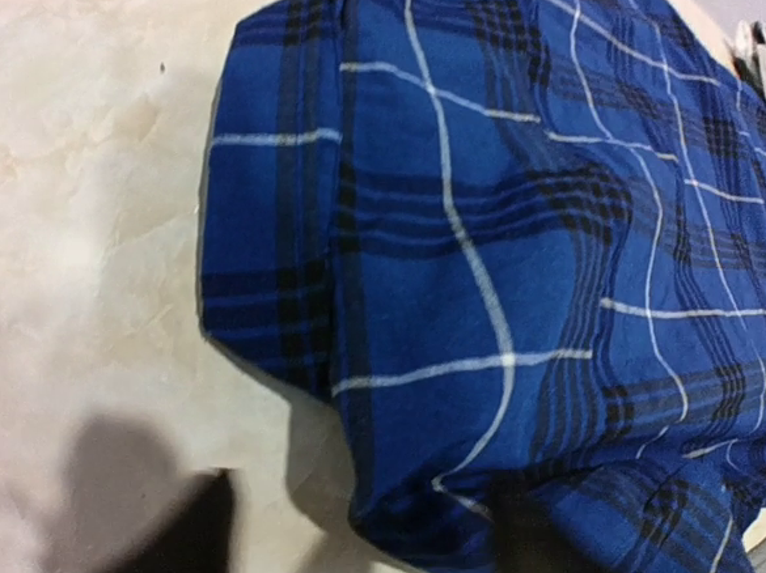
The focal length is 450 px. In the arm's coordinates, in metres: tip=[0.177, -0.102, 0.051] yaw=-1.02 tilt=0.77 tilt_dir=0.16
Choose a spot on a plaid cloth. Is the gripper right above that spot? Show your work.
Plaid cloth: pixel (492, 219)
Spot straight below the gripper: (349, 485)
Offset right in the image ≈ 0.057 m
Offset up in the image ≈ 0.081 m
Image right, in the arm's axes = (cos(yaw), sin(yaw)) = (cos(-1.02), sin(-1.02)) = (0.523, -0.852)
Image up, in the arm's axes = (-sin(yaw), cos(yaw)) = (0.852, 0.523)
Move = offset right * image right + offset up * image up = 0.057 * (0.523, -0.852) + 0.081 * (0.852, 0.523) = (0.099, -0.006) m
Target = tip + move = (0.177, -0.102) + (0.099, -0.006) = (0.276, -0.108) m
Distance to move = sqrt(0.099^2 + (-0.006)^2) = 0.099 m
Lined up (within 0.02 m)? 0.099 >= 0.02, so no
